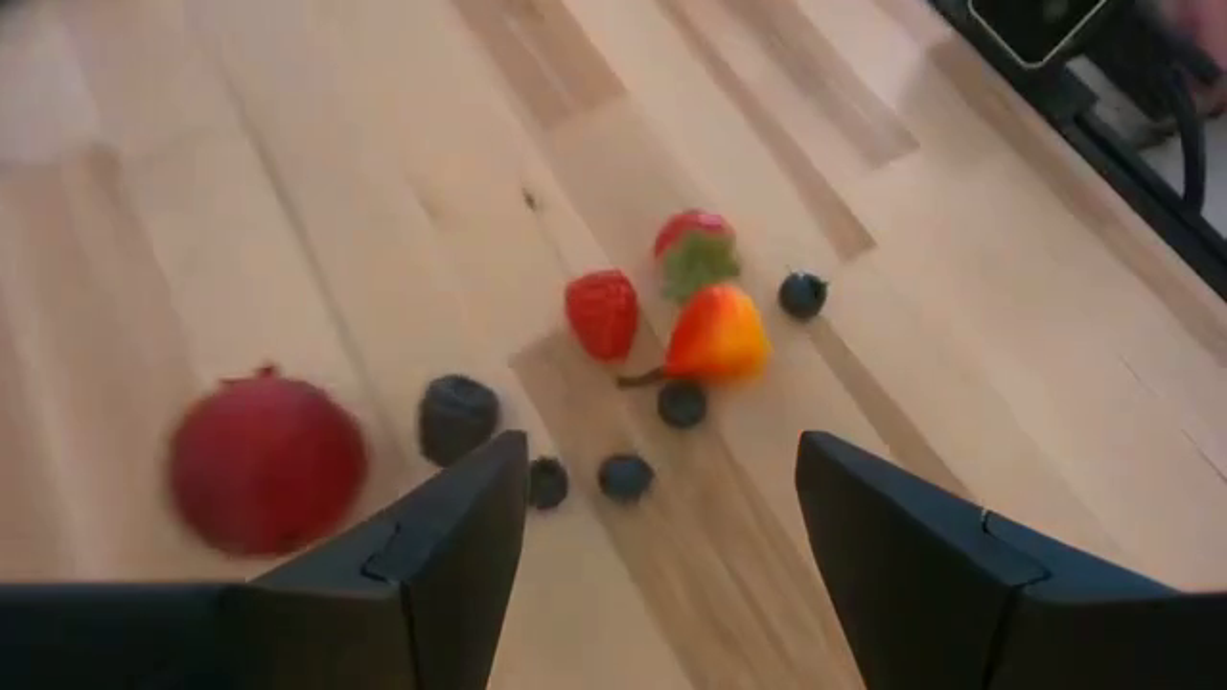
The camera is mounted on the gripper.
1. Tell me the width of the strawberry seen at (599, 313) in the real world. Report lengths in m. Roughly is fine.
It measures about 0.02 m.
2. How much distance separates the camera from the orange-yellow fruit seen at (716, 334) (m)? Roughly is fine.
0.18 m, roughly.
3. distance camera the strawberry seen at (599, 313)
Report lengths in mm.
Somewhere near 187 mm.
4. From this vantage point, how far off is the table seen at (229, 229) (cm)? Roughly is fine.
Depth: 21 cm.
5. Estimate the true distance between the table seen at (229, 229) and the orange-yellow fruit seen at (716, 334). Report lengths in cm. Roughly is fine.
approx 17 cm
